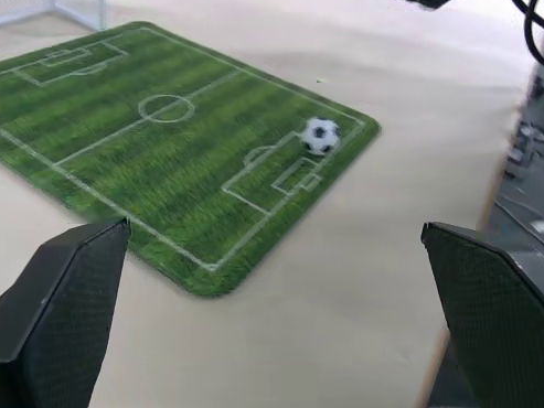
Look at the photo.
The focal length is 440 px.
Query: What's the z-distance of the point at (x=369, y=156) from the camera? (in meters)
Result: 0.277m
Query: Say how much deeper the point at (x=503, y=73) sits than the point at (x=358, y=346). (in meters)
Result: 0.266m
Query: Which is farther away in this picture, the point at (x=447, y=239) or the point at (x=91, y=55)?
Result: the point at (x=91, y=55)
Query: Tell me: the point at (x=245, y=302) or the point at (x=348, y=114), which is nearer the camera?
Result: the point at (x=245, y=302)
